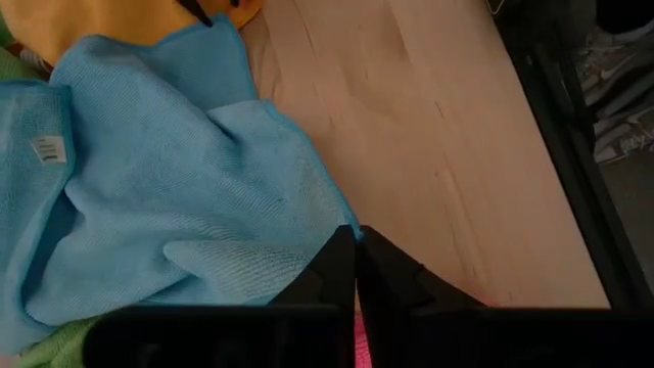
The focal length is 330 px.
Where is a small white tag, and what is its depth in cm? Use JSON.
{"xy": [48, 146], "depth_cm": 25.3}
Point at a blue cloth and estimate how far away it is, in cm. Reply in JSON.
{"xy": [153, 243], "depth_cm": 21.4}
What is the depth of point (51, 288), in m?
0.24
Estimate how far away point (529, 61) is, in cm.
21.0
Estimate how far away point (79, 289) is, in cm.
23.0
